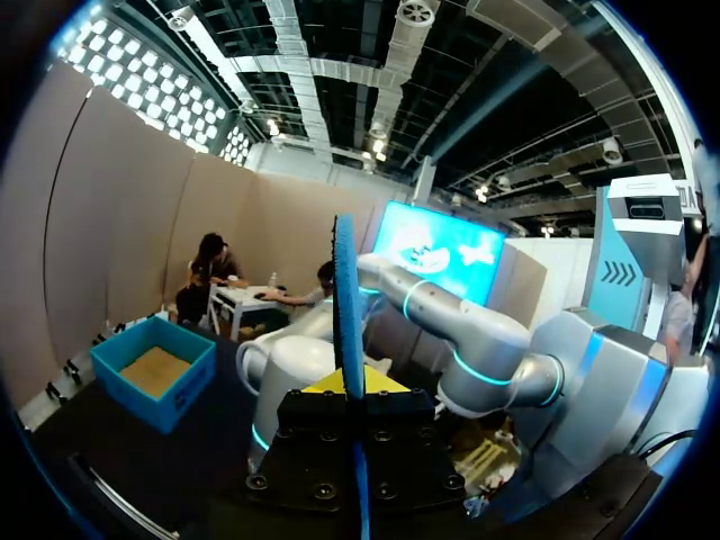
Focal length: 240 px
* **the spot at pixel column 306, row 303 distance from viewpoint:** 2.0 m
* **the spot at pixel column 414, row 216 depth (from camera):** 1.9 m
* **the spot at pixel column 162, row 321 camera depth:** 0.7 m
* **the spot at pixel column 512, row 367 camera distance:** 0.3 m
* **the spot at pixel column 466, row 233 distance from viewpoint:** 1.7 m
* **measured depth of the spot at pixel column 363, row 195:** 2.3 m
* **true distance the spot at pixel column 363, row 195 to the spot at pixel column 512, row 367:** 2.2 m
